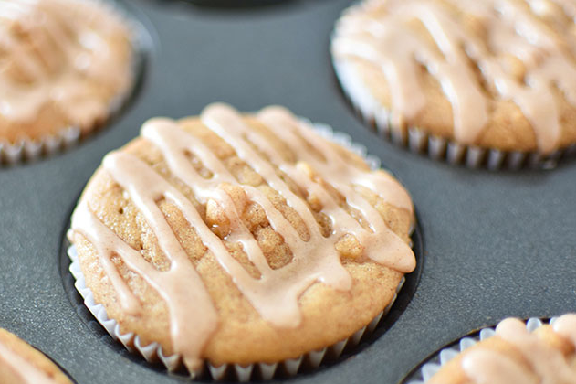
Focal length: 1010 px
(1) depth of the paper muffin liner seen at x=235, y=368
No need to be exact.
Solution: 8 inches
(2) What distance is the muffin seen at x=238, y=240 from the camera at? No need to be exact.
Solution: 8 inches
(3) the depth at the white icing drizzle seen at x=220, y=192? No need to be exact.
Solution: 9 inches
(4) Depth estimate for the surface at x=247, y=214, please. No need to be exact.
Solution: 9 inches
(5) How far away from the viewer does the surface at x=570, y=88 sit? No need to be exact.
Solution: 10 inches
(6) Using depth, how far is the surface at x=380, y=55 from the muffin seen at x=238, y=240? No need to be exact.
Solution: 3 inches
